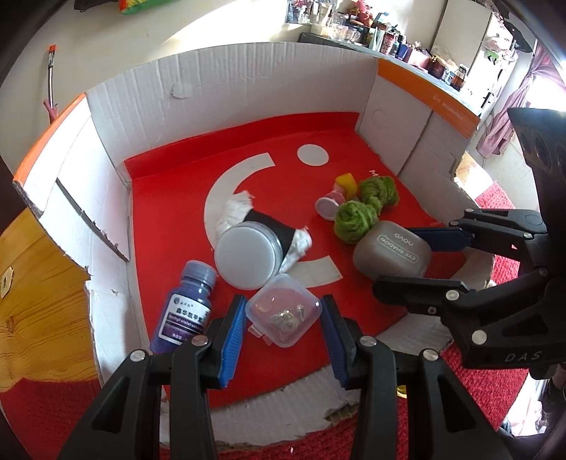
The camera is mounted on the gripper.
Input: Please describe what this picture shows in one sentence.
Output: A cardboard box with a red interior base holds several small items, including a bottle and green yarn-like bundles, while black gripper hardware extends into the view over a red cloth.
Input: From the camera's point of view, is the spot at pixel 202,240 or the spot at pixel 310,357 farther away?
Output: Probably the spot at pixel 202,240.
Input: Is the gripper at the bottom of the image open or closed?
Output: The gripper is open.
Input: I'd like the distance from the camera to the point seen at 248,257. No need to be exact.
Output: Approximately 12 cm.
Input: Which is nearer to us in this shot, the case seen at 391,253 or the spot at pixel 242,122?
Output: That would be the case seen at 391,253.
Input: Check whether the distance from the camera to the purple bottle seen at 184,304 is below 5 cm.
Output: No
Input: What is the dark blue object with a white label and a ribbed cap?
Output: A small bottle
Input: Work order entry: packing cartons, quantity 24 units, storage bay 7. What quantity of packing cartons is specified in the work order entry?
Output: 24 units
